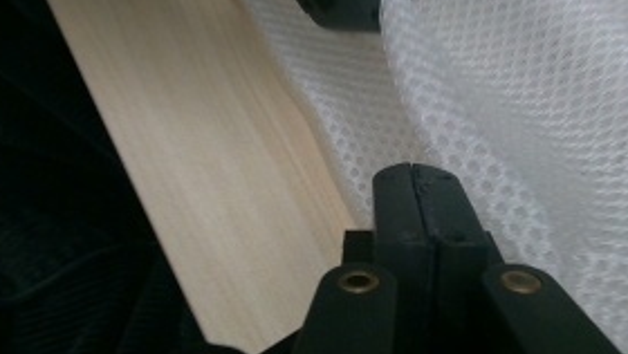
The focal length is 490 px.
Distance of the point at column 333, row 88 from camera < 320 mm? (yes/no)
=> Yes
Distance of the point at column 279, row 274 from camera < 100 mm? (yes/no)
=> No
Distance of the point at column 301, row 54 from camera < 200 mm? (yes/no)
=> Yes
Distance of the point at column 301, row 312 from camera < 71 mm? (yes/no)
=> No
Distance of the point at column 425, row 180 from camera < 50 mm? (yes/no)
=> No
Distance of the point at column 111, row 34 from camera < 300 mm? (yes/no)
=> Yes
